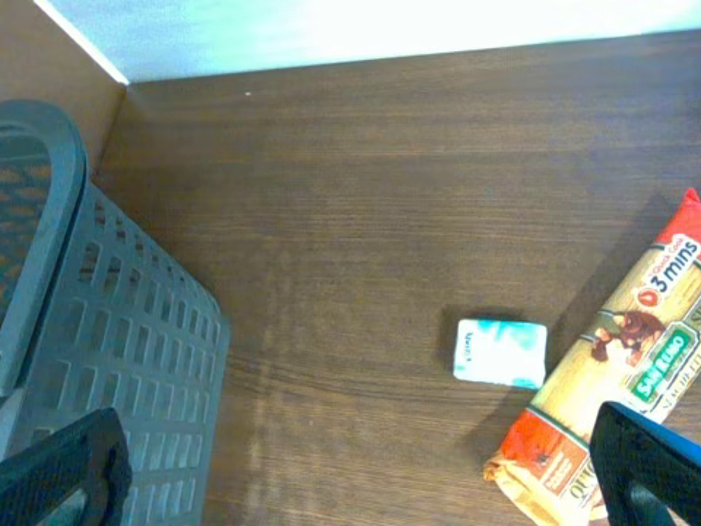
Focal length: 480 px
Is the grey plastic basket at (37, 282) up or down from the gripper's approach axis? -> It's down in the gripper's frame.
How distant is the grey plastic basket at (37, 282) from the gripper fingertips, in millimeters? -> Around 210 millimeters, I'd say.
